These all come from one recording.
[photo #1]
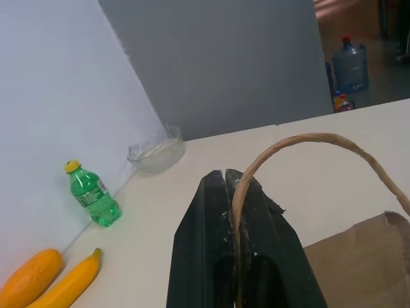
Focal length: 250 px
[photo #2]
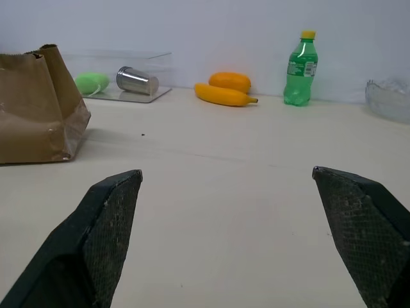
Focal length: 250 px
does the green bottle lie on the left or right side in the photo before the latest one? Left
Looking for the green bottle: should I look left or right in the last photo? Right
